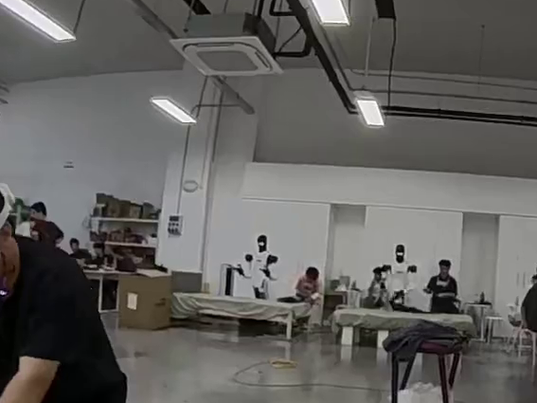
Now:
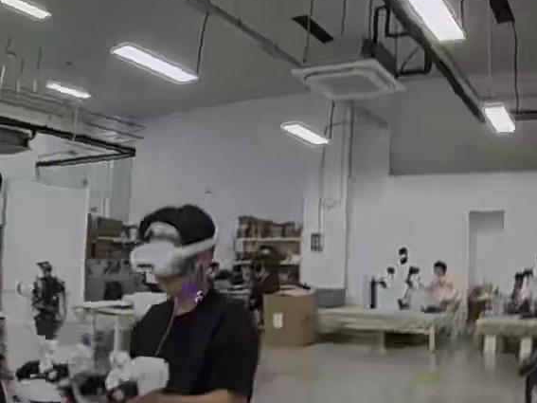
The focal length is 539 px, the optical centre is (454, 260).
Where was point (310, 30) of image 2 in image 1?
[191, 5]
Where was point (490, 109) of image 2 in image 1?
[362, 101]
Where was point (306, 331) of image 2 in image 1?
[160, 314]
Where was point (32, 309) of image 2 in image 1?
out of view
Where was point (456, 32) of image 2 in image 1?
[341, 16]
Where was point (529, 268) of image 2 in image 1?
[388, 263]
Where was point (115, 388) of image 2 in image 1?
moved
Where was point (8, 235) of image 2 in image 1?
out of view
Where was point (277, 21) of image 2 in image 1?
out of view
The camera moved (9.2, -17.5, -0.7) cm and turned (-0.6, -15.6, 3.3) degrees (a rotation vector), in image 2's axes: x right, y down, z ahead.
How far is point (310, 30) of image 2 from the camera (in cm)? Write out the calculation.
Match in image 1: (191, 5)
Lens distortion: too large to triangulate
Depth ≈ 849.8 cm
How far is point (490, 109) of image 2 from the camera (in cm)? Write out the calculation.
Match in image 1: (362, 101)
Lens distortion: too large to triangulate
Depth ≈ 780.3 cm
